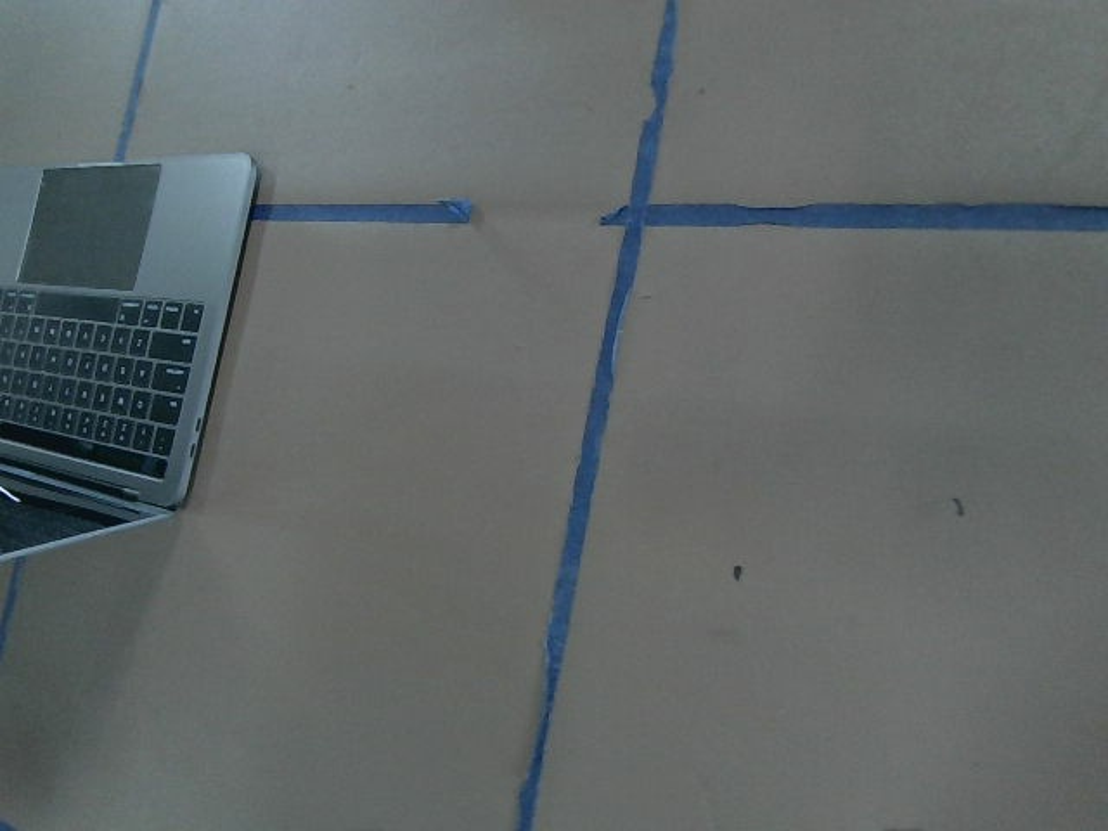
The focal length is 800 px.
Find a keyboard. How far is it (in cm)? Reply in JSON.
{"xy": [94, 364], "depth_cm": 51.0}
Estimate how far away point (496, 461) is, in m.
0.371
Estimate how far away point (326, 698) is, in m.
0.391
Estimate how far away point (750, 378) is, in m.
0.323
